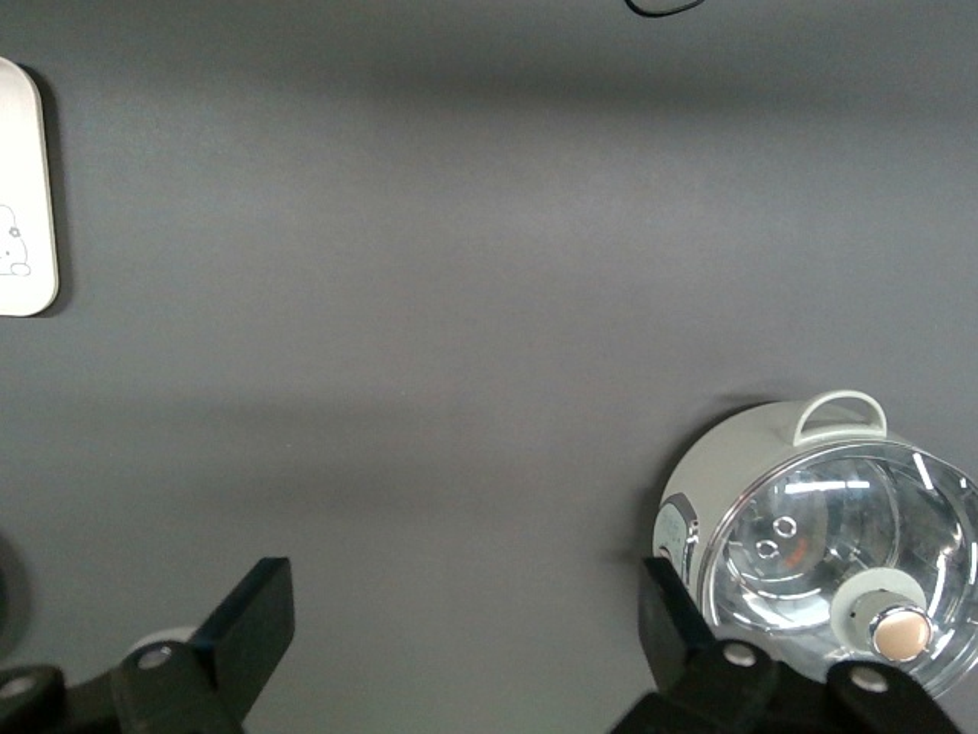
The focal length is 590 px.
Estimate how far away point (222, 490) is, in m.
0.572
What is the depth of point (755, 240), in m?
0.523
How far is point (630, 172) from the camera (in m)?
0.512
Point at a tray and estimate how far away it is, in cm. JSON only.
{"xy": [23, 193], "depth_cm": 52.0}
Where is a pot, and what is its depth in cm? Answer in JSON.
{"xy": [825, 543], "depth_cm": 47.4}
